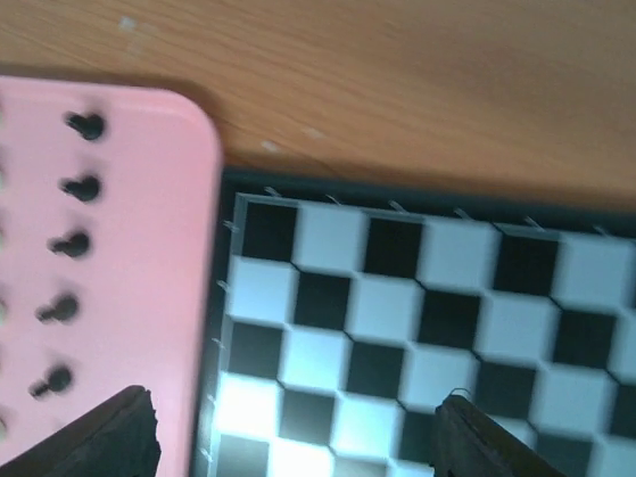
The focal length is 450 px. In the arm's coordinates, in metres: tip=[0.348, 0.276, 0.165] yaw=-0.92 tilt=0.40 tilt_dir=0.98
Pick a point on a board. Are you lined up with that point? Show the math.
Board: at (365, 302)
Spot straight below the gripper: (336, 306)
Offset right in the image ≈ 0.015 m
Offset up in the image ≈ 0.003 m
Image right, in the arm's axes = (cos(yaw), sin(yaw)) = (cos(-0.92), sin(-0.92)) = (0.606, -0.796)
Image up, in the arm's axes = (-sin(yaw), cos(yaw)) = (0.796, 0.606)
Move = offset right · image right + offset up · image up = 0.015 · (0.606, -0.796) + 0.003 · (0.796, 0.606) = (0.011, -0.010) m
New position = tip + move = (0.348, 0.276) + (0.011, -0.010) = (0.359, 0.266) m
Distance to move = √(0.011² + (-0.010)²) = 0.015 m
Lined up (within 0.02 m)? 0.015 < 0.02, so yes
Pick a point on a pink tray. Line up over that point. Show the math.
Pink tray: at (140, 282)
Spot straight below the gripper: (336, 306)
Offset right in the image ≈ -0.113 m
Offset up in the image ≈ 0.008 m
Image right, in the arm's axes = (cos(yaw), sin(yaw)) = (cos(-0.92), sin(-0.92)) = (0.606, -0.796)
Image up, in the arm's axes = (-sin(yaw), cos(yaw)) = (0.796, 0.606)
Move = offset right · image right + offset up · image up = -0.113 · (0.606, -0.796) + 0.008 · (0.796, 0.606) = (-0.062, 0.095) m
New position = tip + move = (0.348, 0.276) + (-0.062, 0.095) = (0.286, 0.371) m
Distance to move = √((-0.062)² + 0.095²) = 0.113 m
Lined up before the move (within 0.02 m)? 0.113 ≥ 0.02, so no
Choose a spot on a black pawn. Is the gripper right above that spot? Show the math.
Black pawn: at (90, 125)
Spot straight below the gripper: (336, 306)
Offset right in the image ≈ -0.136 m
Offset up in the image ≈ 0.095 m
Image right, in the arm's axes = (cos(yaw), sin(yaw)) = (cos(-0.92), sin(-0.92)) = (0.606, -0.796)
Image up, in the arm's axes = (-sin(yaw), cos(yaw)) = (0.796, 0.606)
Move = offset right · image right + offset up · image up = -0.136 · (0.606, -0.796) + 0.095 · (0.796, 0.606) = (-0.007, 0.166) m
New position = tip + move = (0.348, 0.276) + (-0.007, 0.166) = (0.341, 0.442) m
Distance to move = √((-0.007)² + 0.166²) = 0.166 m
Lined up (within 0.02 m)? 0.166 ≥ 0.02, so no
